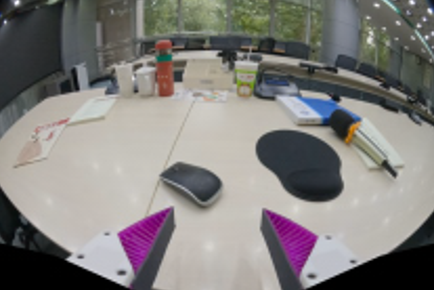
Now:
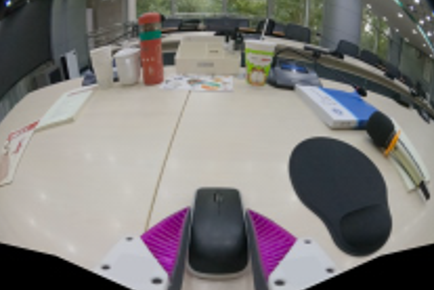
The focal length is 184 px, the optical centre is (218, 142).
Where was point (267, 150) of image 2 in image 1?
[243, 136]
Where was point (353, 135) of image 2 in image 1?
[318, 129]
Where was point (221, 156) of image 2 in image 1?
[212, 139]
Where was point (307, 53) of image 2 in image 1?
[302, 70]
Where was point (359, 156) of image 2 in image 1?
[317, 141]
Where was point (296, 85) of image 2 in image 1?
[276, 95]
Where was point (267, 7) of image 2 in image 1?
[269, 24]
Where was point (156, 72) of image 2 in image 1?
[168, 87]
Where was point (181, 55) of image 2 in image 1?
[187, 74]
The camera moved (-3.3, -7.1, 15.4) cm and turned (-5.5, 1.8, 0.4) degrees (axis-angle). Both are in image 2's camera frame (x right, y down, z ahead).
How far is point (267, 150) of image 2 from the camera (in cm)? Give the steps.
Same point in image 1: (243, 136)
Lens distortion: small
Corrected for the turn = (243, 136) rotated by (5.5, -1.8, -0.4) degrees = (237, 118)
Disparity in y = 118 - 150 = -32 px
Pixels from centre = 118 - 142 = -24 px
Depth = (focal length * move down - pixels from centre * move ahead) / disparity = (184 * (-7.1) - (-24) * 15.4) / (-32) = (-1306.4 - (-369.6)) / (-32) = -936.8 / (-32) = 29.3 cm
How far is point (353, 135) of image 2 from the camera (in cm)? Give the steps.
Same point in image 1: (318, 129)
Lens distortion: too large to triangulate
Estimated depth: about 34.6 cm
